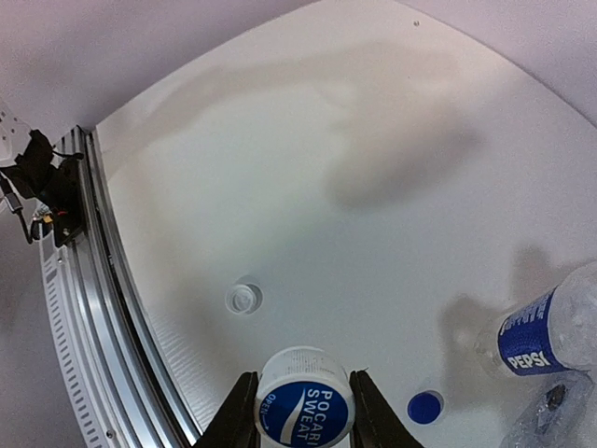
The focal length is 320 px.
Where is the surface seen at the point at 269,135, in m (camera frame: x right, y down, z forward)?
(-0.043, -0.121, 0.431)

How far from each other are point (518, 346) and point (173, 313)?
337mm

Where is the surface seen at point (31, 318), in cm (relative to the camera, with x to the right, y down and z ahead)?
(-42.9, 15.3, 36.6)

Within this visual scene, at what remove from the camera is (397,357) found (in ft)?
0.901

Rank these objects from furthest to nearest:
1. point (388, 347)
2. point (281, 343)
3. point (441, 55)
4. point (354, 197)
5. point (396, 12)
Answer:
point (396, 12), point (441, 55), point (354, 197), point (281, 343), point (388, 347)

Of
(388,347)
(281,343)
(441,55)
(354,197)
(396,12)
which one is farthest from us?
(396,12)

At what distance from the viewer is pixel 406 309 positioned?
0.294 meters

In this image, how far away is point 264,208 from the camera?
1.238 ft

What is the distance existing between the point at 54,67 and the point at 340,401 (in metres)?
0.720

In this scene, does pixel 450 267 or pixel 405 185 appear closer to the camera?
pixel 450 267

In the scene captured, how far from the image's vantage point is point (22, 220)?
42.5 cm

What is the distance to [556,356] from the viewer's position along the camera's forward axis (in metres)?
0.129

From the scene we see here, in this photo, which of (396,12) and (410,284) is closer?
(410,284)

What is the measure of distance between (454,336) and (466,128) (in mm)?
275

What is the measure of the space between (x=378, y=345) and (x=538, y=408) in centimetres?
18.5

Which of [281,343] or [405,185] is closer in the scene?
[281,343]

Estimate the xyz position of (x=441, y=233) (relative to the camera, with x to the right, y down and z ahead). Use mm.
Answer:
(154, 12, 323)

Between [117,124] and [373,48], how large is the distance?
19.76 inches

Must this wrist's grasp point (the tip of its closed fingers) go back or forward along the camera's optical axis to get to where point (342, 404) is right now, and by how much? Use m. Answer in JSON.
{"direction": "back", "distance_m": 0.019}

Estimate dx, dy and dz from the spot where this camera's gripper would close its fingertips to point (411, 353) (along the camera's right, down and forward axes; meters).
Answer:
(0.106, 0.072, 0.181)

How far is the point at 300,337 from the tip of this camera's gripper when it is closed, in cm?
21.6

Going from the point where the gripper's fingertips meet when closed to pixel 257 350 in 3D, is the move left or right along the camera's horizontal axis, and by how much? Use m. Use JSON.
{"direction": "left", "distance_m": 0.043}

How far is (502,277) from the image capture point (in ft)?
0.941

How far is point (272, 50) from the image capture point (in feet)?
1.765

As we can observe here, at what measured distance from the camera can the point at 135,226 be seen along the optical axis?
15.89 inches

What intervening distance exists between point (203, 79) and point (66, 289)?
0.431 metres

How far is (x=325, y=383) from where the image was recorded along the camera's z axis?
74 mm
